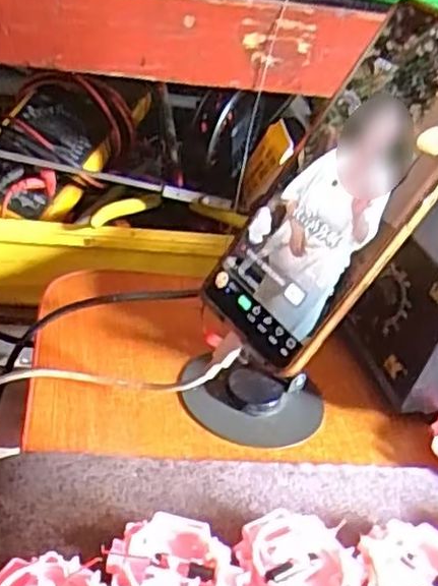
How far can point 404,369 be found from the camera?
1.334 feet

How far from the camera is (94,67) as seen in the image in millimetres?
423

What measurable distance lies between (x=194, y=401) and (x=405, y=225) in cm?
14.6

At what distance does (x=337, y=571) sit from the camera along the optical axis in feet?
0.987

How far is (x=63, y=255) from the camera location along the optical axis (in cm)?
51.6

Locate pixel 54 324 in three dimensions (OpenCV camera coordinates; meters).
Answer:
(-0.100, 0.019, 0.420)

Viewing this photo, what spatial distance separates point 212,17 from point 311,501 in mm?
275

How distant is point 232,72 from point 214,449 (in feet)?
0.727

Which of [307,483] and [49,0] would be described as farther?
[49,0]

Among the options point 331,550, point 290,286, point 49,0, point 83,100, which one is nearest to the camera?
point 331,550

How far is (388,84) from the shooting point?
0.346 m

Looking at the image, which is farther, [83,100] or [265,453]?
[83,100]

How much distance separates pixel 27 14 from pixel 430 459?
328mm

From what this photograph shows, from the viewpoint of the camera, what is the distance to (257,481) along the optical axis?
0.349 metres

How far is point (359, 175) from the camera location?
0.342 meters

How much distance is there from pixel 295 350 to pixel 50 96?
35.3 centimetres

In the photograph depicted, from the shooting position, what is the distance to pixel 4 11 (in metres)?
0.397

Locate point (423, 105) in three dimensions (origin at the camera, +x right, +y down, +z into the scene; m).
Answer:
(0.087, -0.080, 0.332)

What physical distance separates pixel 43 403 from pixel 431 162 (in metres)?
0.222

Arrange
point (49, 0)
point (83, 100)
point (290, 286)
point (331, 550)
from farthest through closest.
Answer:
point (83, 100)
point (49, 0)
point (290, 286)
point (331, 550)

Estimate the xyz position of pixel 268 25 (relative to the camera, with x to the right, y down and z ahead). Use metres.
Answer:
(0.027, -0.151, 0.434)

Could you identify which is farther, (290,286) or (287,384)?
(287,384)

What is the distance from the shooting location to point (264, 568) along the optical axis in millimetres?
294
